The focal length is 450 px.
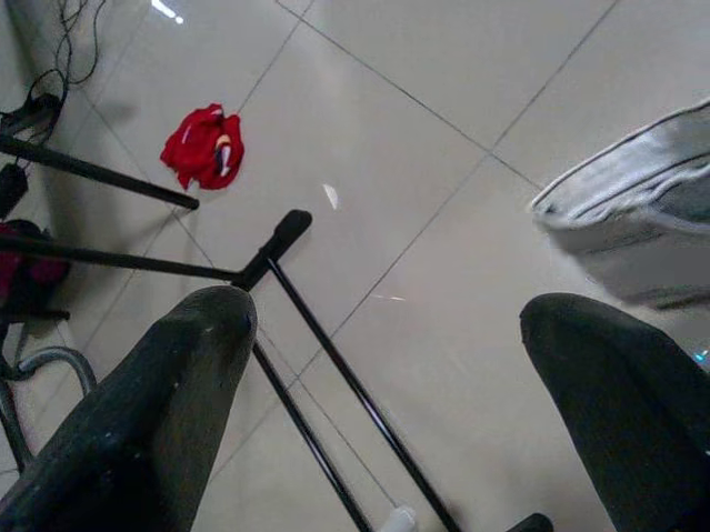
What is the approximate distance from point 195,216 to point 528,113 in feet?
2.560

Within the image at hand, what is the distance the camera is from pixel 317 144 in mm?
949

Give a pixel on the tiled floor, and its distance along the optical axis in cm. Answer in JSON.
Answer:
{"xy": [443, 99], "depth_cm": 82.9}

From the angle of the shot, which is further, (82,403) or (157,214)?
(157,214)

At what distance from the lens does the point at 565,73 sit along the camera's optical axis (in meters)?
0.736

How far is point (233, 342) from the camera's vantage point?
91 mm

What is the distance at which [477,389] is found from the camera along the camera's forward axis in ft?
2.479

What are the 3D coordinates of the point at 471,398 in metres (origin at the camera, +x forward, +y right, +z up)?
(0.758, 0.197, -0.225)

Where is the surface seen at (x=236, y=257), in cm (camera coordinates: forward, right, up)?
(102.9, -27.3, 1.9)

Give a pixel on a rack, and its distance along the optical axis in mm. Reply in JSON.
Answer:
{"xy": [278, 238], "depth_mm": 934}

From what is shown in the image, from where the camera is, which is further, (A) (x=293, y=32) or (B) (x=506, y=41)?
(A) (x=293, y=32)

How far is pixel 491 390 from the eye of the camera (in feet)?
2.440

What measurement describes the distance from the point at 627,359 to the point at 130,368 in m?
0.075

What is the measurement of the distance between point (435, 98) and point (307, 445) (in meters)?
0.718

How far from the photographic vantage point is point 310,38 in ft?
3.220

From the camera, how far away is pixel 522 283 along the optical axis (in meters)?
0.738

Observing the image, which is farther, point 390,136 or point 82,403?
point 390,136

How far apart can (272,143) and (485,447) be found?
2.456 ft

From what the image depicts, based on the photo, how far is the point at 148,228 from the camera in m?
1.182
